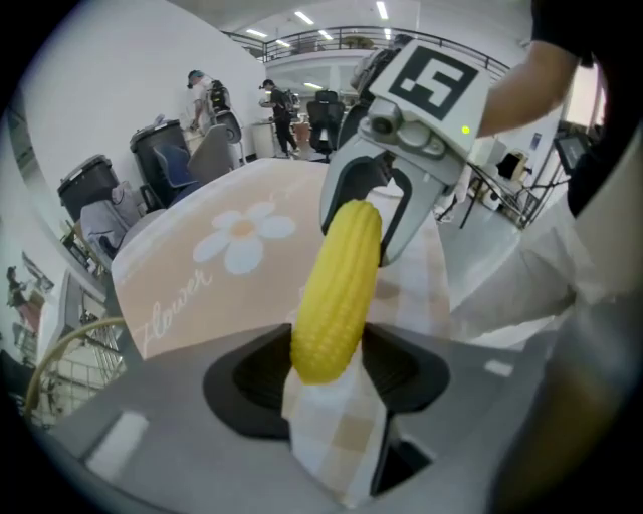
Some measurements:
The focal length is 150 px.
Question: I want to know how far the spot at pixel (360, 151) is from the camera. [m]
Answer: Maybe 0.131 meters.

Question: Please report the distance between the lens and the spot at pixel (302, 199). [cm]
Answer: Maybe 30.5 centimeters.

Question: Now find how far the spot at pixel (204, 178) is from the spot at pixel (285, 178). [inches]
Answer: About 27.7 inches apart.

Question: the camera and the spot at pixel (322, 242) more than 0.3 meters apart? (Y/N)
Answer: N

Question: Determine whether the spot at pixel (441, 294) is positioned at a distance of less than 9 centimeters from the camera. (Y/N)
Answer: N

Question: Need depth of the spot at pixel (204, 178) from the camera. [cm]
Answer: I'd estimate 69.7 centimeters.

